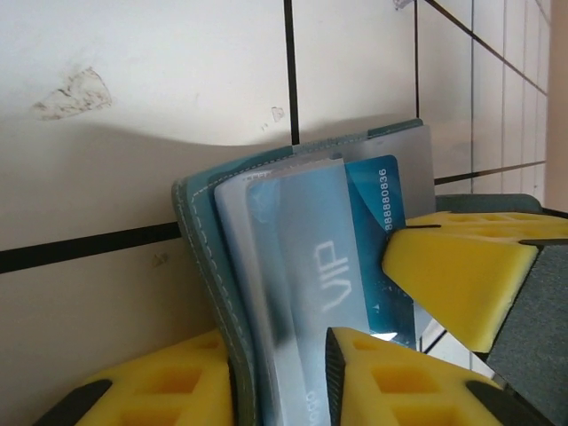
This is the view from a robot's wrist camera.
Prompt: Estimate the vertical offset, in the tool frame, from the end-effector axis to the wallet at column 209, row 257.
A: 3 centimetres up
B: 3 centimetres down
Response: A: 3 centimetres up

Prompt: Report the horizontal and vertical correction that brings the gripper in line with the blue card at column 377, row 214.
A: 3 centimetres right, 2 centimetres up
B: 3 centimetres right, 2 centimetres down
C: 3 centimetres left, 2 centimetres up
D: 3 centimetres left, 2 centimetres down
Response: A: 3 centimetres right, 2 centimetres up

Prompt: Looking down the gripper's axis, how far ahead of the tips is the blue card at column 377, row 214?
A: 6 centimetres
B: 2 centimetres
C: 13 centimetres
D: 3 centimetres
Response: D: 3 centimetres

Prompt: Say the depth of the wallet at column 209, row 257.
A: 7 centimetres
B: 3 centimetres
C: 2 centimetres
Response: A: 7 centimetres

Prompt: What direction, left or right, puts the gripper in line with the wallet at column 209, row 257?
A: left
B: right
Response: A: left

